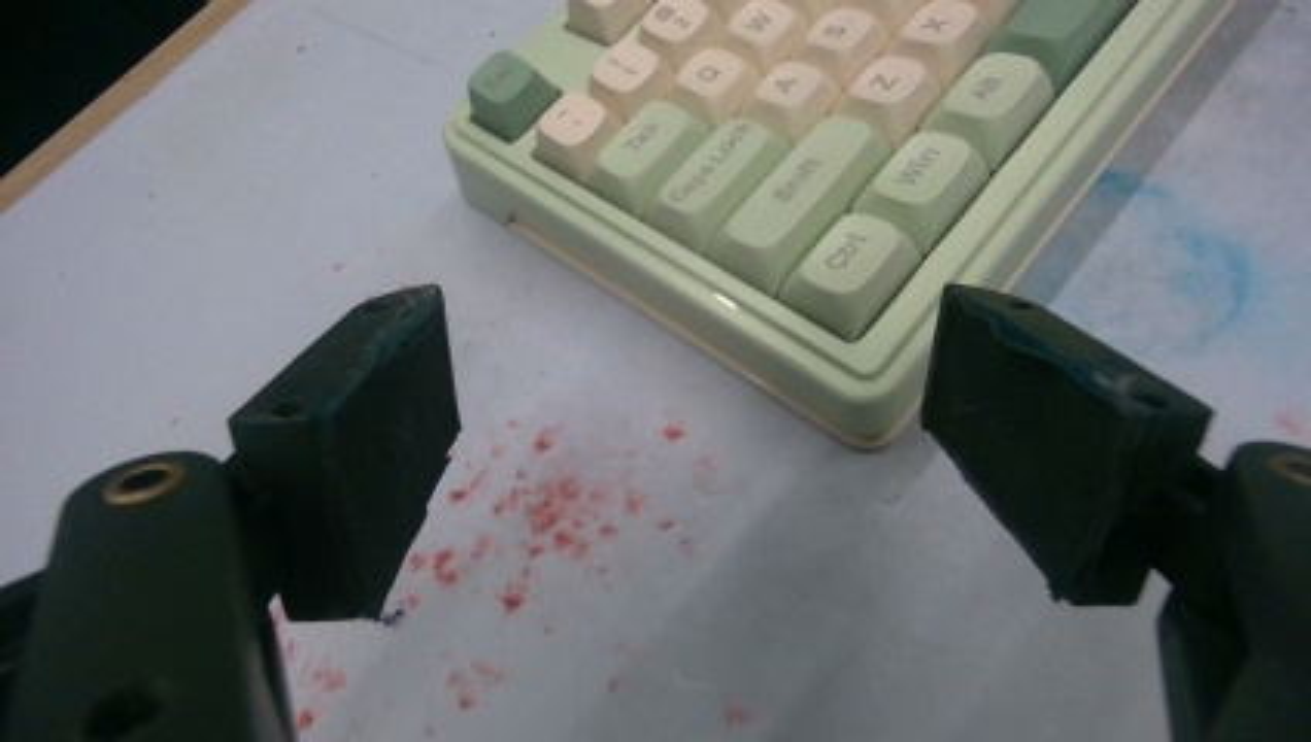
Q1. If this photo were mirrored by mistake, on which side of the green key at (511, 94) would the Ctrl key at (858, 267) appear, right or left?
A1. Left.

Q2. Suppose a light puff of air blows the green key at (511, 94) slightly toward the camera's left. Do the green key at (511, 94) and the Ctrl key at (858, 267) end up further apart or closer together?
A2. Further apart.

